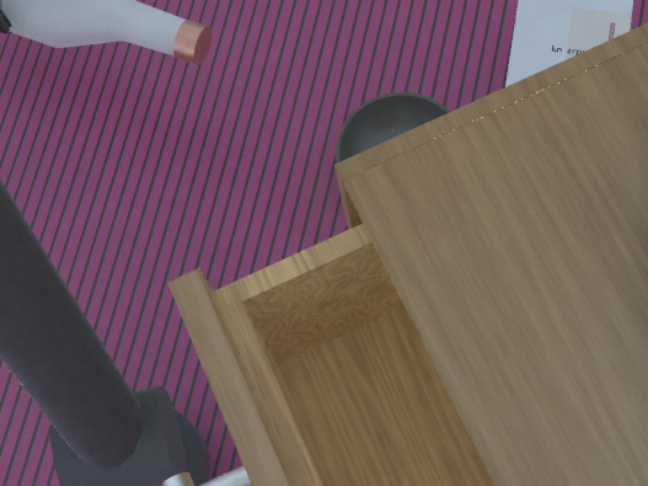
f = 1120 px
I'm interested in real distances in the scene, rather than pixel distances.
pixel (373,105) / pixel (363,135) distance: 2.7 cm
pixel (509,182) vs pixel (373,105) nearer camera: pixel (509,182)
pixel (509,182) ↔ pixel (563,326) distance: 5.2 cm
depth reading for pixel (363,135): 93.9 cm
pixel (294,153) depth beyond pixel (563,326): 59.7 cm
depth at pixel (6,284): 57.6 cm
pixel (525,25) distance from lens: 89.5 cm
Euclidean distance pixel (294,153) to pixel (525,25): 21.7 cm
